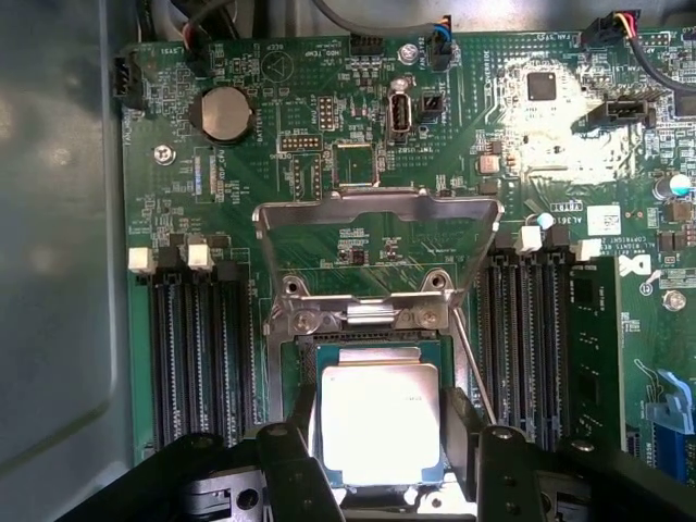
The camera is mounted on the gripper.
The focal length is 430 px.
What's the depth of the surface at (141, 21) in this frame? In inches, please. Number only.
6.9
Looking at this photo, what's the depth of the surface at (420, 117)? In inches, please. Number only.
6.4
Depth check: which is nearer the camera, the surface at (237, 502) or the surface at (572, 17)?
surface at (237, 502)
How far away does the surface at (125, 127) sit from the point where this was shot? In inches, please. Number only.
6.5
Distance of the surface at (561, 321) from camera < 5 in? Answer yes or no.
No.
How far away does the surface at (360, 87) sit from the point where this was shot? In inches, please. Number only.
6.6
